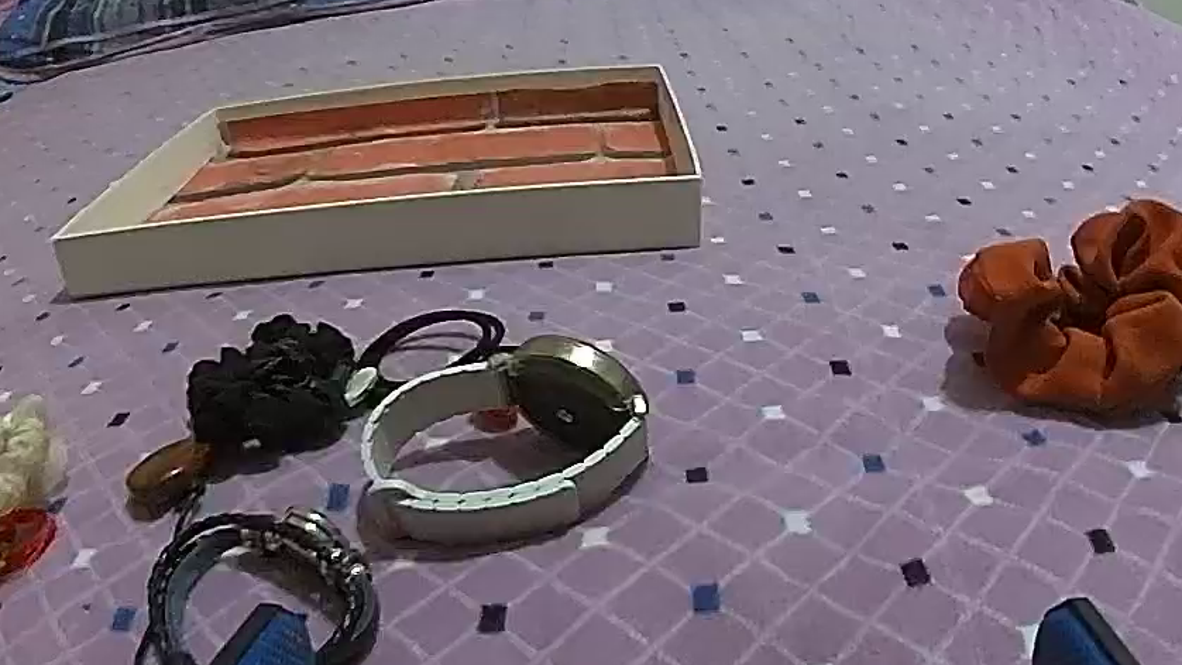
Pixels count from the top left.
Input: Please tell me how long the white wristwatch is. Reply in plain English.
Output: Estimated 7.9 cm.
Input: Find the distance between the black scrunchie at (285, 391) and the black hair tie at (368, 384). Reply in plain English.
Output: Looks like 2.9 cm.
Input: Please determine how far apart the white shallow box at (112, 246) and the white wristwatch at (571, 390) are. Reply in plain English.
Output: Somewhere around 28.5 cm.
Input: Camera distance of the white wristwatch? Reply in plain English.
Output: Its depth is about 24.2 cm.
